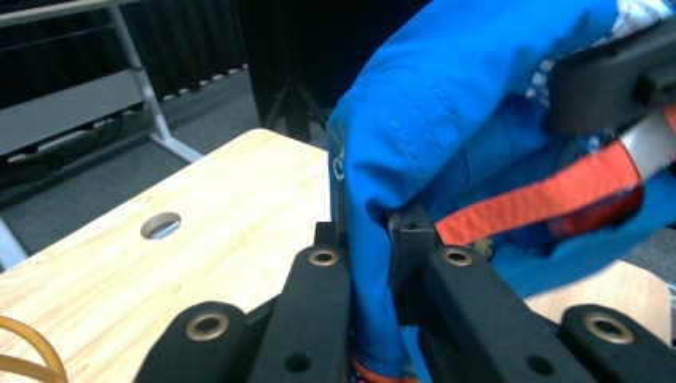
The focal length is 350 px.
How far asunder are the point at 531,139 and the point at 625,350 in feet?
0.232

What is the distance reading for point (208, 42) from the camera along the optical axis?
2208 millimetres

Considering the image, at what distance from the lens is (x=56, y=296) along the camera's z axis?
367mm

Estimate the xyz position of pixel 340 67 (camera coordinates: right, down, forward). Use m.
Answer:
(0.009, -0.538, 1.499)

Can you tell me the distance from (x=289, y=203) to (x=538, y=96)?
0.388 m

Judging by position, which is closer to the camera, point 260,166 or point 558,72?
point 558,72

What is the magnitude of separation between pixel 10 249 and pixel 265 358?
162.9 centimetres

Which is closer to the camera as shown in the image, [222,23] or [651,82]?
[651,82]

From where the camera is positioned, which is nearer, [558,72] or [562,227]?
[558,72]

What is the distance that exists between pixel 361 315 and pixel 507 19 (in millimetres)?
78

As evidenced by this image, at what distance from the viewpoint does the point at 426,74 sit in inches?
3.31

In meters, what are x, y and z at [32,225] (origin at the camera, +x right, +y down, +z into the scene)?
(-1.198, 0.132, 1.346)

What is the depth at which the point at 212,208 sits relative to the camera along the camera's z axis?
465mm

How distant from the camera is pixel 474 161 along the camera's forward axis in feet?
0.350

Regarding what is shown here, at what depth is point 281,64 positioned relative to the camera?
4.657 ft

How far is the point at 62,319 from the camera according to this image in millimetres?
344

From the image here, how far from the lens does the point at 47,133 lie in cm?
139.8
